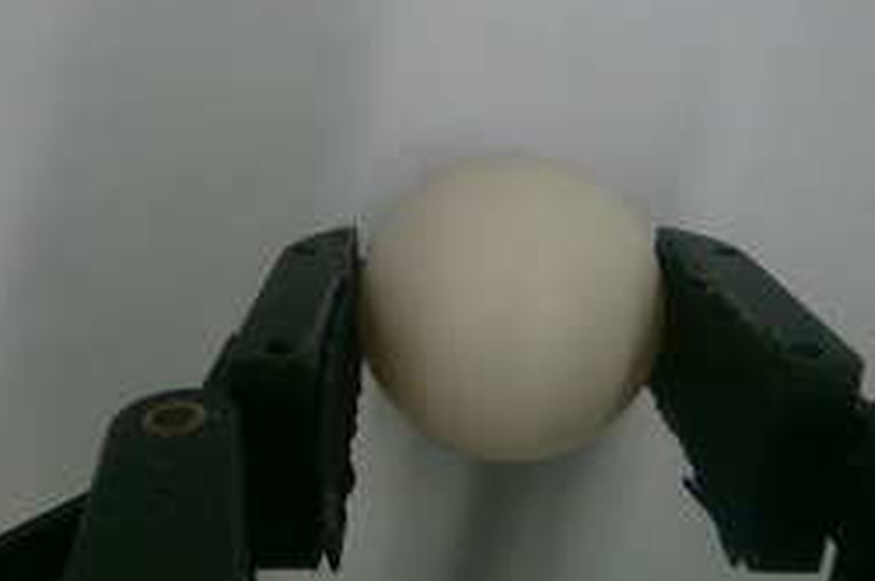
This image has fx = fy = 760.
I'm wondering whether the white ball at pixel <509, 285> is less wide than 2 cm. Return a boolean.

False

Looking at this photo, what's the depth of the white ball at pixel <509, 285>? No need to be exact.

Approx. 8 cm

